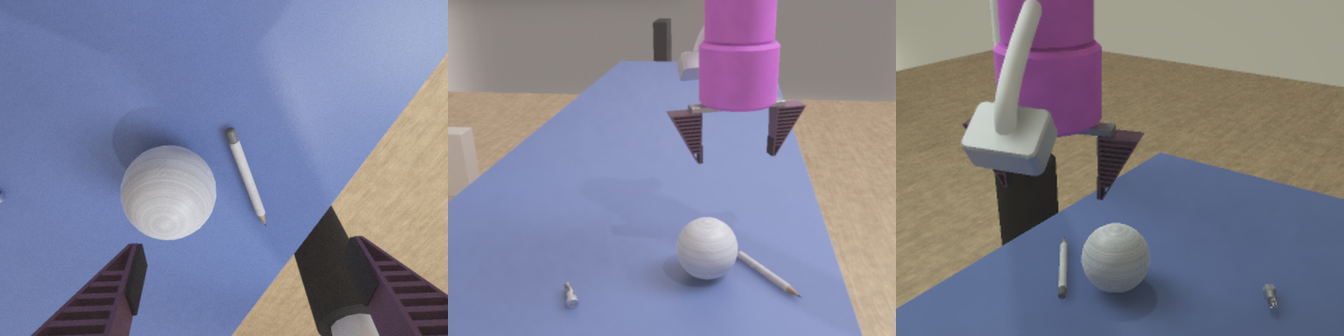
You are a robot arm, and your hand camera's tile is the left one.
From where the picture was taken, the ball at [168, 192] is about 17.2 cm away.
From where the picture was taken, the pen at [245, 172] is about 22.9 cm away.
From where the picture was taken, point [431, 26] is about 18.2 cm away.
